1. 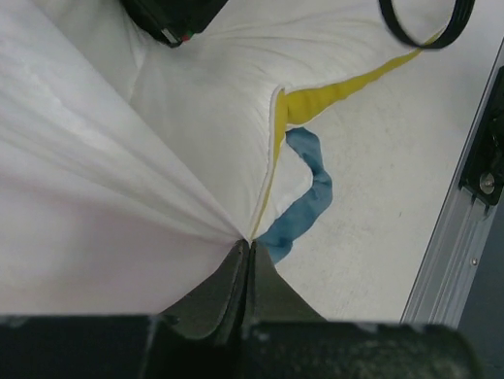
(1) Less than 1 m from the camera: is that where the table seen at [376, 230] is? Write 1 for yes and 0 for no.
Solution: 1
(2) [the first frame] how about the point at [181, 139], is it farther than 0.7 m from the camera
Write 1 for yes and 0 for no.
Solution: 0
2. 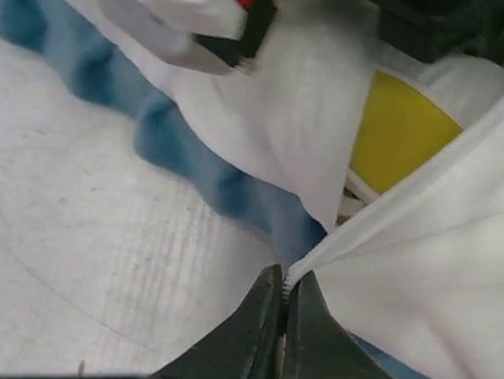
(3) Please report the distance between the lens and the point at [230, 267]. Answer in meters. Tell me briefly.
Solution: The depth of the point at [230, 267] is 0.295 m.
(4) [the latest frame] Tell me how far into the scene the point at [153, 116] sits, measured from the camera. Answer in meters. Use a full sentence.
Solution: Along the camera's viewing axis, the point at [153, 116] is 0.292 m out.
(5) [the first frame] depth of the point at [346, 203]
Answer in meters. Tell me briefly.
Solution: The point at [346, 203] is at a depth of 0.409 m.
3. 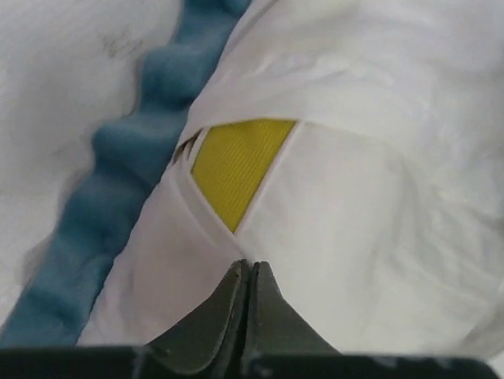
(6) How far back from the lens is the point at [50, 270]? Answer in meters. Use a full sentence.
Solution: The distance between the lens and the point at [50, 270] is 0.208 m.
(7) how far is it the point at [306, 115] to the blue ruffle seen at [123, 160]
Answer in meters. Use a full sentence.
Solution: The 3D distance between the point at [306, 115] and the blue ruffle seen at [123, 160] comes to 0.088 m.
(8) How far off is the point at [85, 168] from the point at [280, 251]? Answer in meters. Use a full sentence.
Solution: Measured in 3D, the distance from the point at [280, 251] to the point at [85, 168] is 0.111 m.
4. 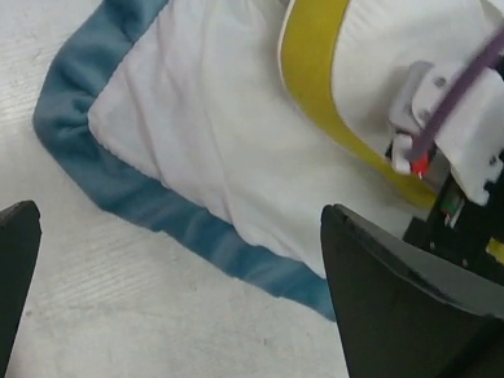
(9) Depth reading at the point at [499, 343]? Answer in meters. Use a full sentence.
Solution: The point at [499, 343] has a depth from the camera of 0.066 m.
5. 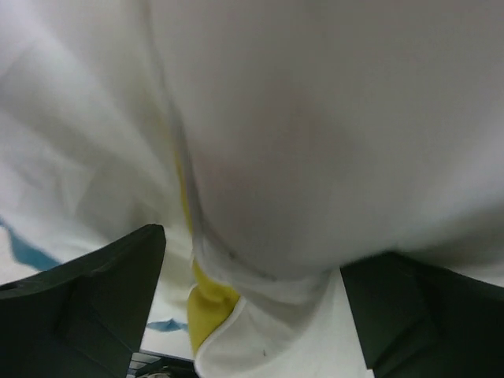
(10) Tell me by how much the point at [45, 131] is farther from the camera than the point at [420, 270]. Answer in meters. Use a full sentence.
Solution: The extra depth of the point at [45, 131] over the point at [420, 270] is 0.029 m.
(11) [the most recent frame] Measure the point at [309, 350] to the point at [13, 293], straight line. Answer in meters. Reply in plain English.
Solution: Straight-line distance, the point at [309, 350] to the point at [13, 293]: 0.132 m.
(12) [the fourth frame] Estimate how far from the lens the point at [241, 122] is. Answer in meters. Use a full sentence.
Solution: Along the camera's viewing axis, the point at [241, 122] is 0.354 m out.
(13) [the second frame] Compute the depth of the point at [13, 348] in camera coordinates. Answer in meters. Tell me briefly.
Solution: The depth of the point at [13, 348] is 0.290 m.
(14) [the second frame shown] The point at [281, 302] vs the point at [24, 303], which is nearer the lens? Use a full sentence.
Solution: Between the point at [281, 302] and the point at [24, 303], the one more in the foreground is the point at [281, 302].
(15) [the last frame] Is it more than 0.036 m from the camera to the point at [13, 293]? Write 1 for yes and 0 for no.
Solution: 1
